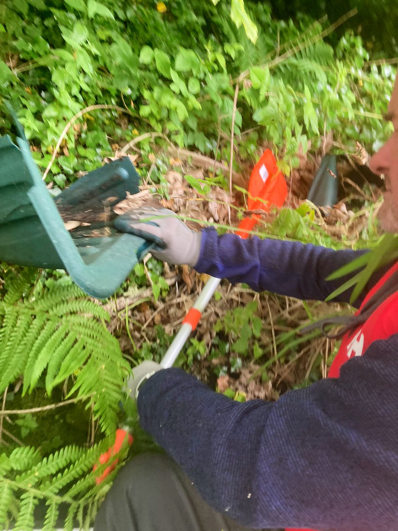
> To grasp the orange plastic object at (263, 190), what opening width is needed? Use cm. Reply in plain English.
Side to side, the width of the orange plastic object at (263, 190) is about 8.9 centimeters.
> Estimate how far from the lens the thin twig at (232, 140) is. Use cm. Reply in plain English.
The depth of the thin twig at (232, 140) is 97.3 centimeters.
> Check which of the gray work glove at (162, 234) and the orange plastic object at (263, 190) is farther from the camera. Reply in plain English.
When the gray work glove at (162, 234) and the orange plastic object at (263, 190) are compared by camera distance, the farther is the orange plastic object.
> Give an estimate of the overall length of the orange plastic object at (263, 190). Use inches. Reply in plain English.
Measured end to end, the orange plastic object at (263, 190) is approximately 7.6 inches.
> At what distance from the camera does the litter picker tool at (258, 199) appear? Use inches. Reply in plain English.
Along the camera's viewing axis, the litter picker tool at (258, 199) is 36.6 inches out.
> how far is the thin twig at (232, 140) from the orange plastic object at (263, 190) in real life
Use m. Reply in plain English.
The distance from the orange plastic object at (263, 190) to the thin twig at (232, 140) is 0.134 meters.
